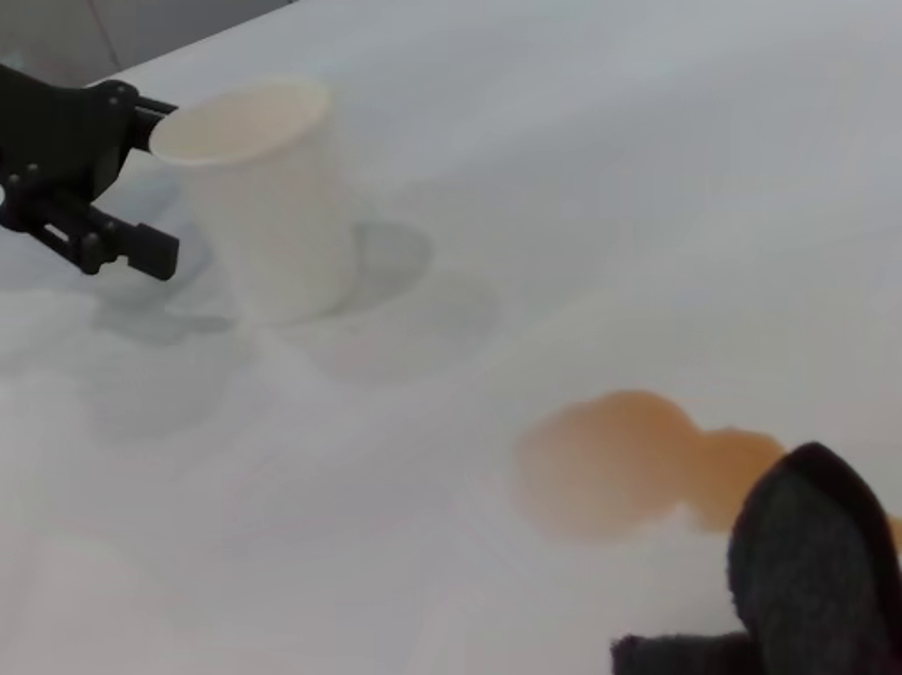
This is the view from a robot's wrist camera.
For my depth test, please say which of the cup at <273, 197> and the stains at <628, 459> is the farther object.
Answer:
cup
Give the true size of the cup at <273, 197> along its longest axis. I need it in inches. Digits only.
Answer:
4.0
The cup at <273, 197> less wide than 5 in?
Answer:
yep
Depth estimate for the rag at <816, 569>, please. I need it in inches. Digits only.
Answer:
9.2
